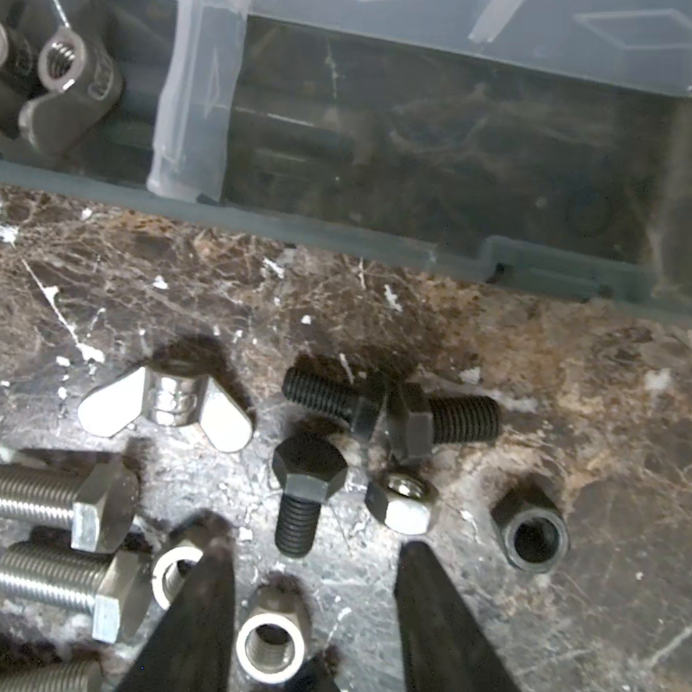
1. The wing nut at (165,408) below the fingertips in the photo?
No.
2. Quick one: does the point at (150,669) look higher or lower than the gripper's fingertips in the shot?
The point at (150,669) is lower in the shot.
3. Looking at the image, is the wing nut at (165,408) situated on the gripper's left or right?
For the wing nut at (165,408), it's left.
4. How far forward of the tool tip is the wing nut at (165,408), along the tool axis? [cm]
Close to 6 cm.
